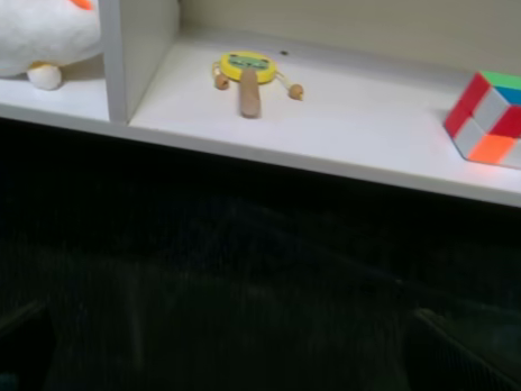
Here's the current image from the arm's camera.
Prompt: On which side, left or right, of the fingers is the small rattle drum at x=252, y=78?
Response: right

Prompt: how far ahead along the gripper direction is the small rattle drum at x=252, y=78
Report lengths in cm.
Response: 24.3 centimeters

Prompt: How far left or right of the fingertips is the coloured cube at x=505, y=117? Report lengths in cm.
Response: 18.4 centimeters right

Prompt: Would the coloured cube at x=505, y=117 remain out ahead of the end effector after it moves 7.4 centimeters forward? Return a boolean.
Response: true

